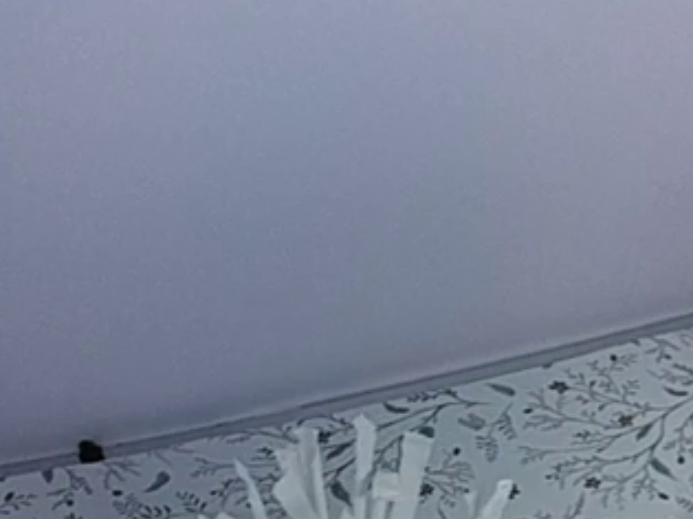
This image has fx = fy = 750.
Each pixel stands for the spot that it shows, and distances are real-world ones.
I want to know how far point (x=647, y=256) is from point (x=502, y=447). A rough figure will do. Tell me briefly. approx 0.27 meters
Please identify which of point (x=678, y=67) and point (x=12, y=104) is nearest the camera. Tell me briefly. Point (x=12, y=104) is nearer.
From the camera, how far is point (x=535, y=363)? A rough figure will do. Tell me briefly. Roughly 0.74 meters from the viewpoint.
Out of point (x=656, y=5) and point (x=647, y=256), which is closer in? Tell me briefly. The closer one is point (x=656, y=5).
